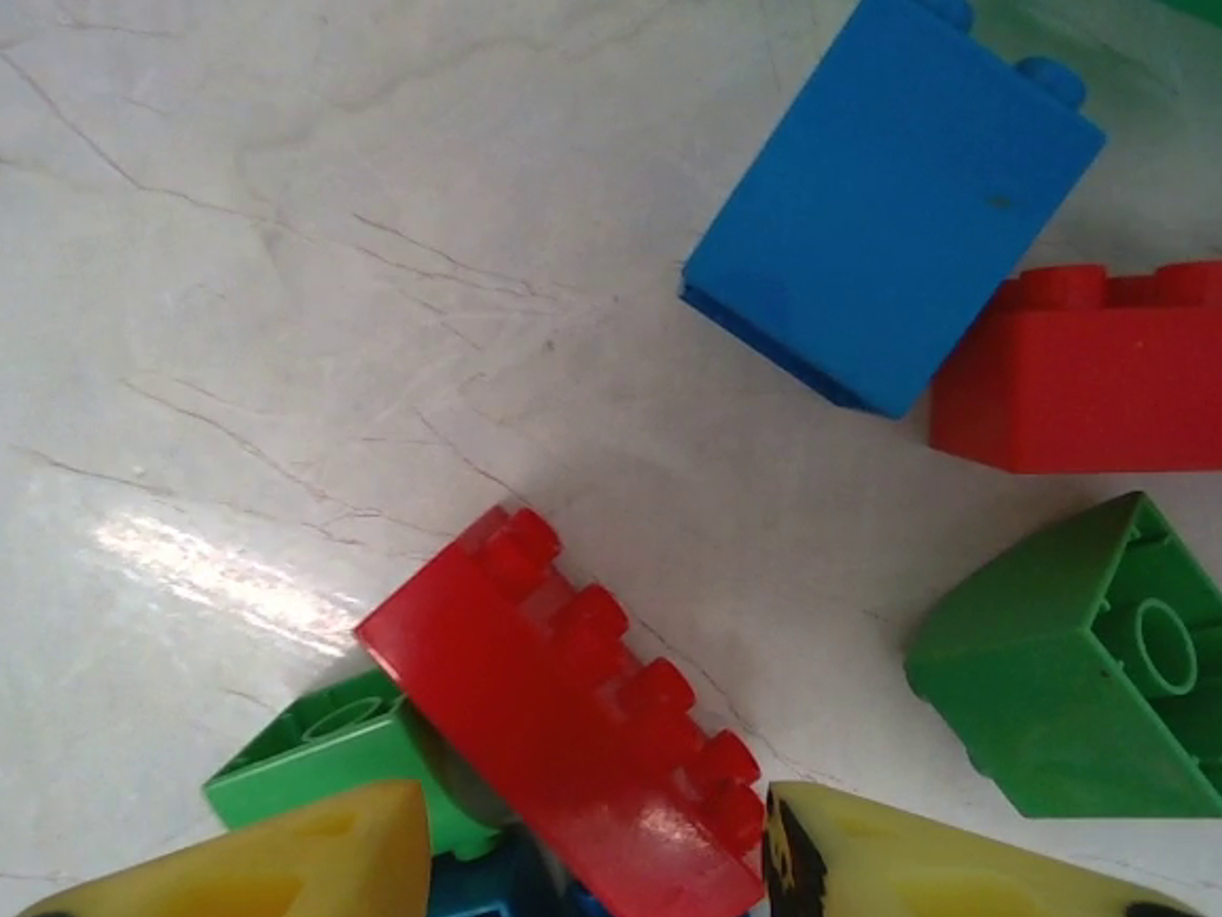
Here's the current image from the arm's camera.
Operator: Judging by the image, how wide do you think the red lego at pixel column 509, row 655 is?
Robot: 3 centimetres
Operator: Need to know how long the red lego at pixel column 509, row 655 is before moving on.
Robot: 6 centimetres
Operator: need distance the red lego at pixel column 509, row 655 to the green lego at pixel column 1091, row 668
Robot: 7 centimetres
